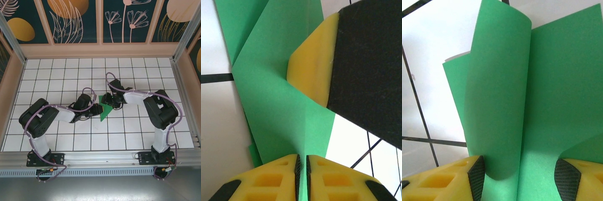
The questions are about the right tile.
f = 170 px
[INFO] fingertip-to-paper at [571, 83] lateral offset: 2.1 centimetres right.
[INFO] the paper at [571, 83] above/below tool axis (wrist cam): 4.6 centimetres up.
